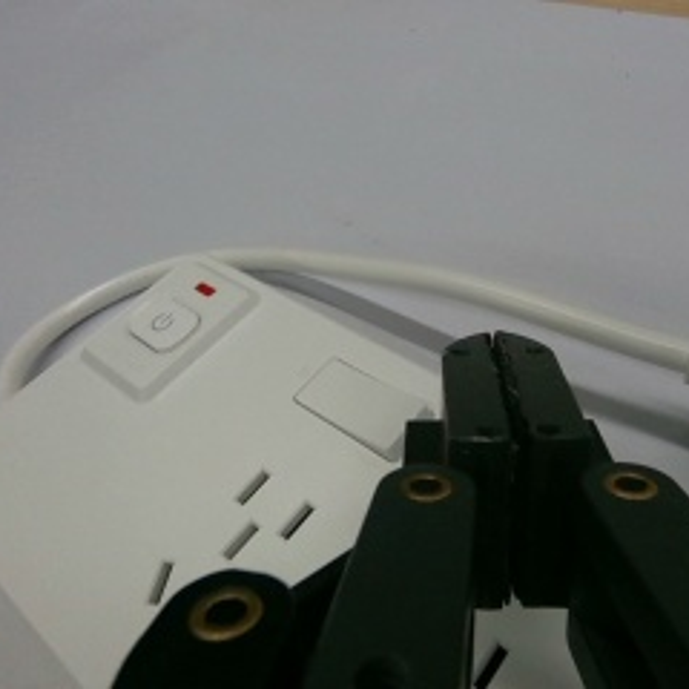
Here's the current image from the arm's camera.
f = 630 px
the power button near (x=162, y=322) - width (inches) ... 0.5
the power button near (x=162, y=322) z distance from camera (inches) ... 6.0
